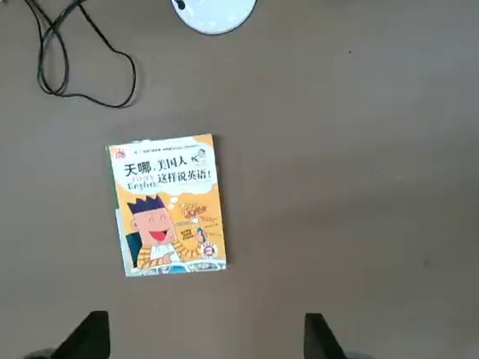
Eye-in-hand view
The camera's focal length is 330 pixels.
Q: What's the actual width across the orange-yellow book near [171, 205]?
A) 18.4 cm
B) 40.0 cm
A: A) 18.4 cm
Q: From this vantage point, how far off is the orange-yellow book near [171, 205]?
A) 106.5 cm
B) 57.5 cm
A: B) 57.5 cm
